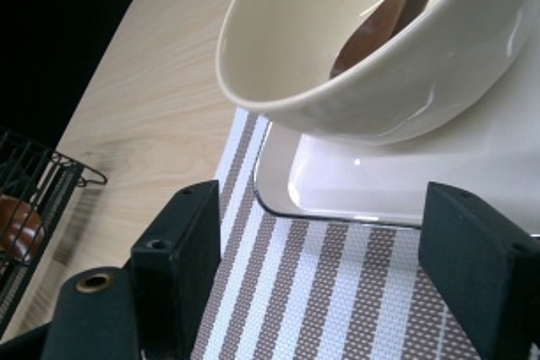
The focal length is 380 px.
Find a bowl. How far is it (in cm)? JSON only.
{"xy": [299, 9], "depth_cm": 18.0}
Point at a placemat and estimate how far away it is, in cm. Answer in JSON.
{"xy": [329, 318], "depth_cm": 15.3}
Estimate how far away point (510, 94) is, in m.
0.137
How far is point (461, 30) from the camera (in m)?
0.094
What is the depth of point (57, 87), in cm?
89.8
